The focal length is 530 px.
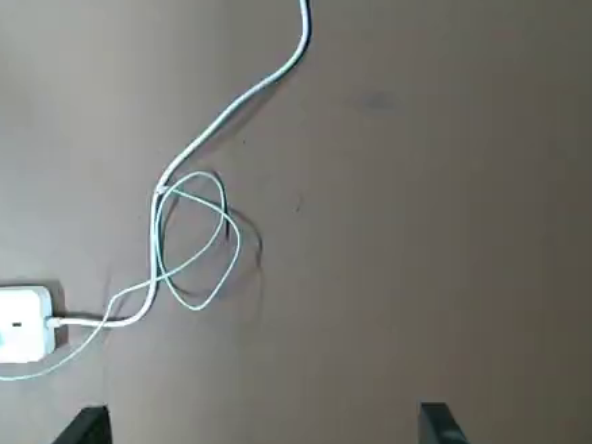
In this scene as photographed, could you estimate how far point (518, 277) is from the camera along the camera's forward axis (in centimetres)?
62.3

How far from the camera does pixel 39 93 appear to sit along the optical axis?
0.62m

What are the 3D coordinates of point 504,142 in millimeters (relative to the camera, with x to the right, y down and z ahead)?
(245, -93, 611)

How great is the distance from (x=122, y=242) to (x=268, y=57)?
0.926 feet

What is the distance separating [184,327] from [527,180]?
0.45 meters

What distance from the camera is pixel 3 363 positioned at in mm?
654

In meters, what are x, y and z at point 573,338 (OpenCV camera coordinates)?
(0.336, 0.141, 0.626)

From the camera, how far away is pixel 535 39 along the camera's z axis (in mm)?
600

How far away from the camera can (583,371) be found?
629 millimetres

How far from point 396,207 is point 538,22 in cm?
26.7

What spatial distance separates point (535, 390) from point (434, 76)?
400 millimetres

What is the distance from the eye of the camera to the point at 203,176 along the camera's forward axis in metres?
0.63

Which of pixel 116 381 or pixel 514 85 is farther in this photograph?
pixel 116 381

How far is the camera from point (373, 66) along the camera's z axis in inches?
23.99

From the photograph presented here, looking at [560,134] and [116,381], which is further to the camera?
[116,381]

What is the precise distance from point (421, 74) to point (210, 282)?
35.1 centimetres

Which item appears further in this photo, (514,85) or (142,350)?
(142,350)

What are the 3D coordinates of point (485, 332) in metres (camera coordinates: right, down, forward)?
(0.230, 0.134, 0.630)

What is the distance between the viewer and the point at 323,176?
2.041 feet

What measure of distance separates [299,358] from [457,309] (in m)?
0.20

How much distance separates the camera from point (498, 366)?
0.63 m
